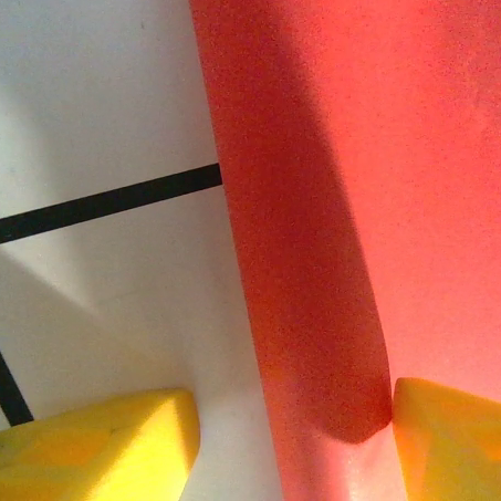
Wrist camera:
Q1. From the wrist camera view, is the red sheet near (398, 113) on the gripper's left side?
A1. no

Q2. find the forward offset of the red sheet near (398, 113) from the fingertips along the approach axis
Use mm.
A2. 18mm

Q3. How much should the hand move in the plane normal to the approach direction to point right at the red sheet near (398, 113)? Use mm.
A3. right: 21mm, up: 56mm

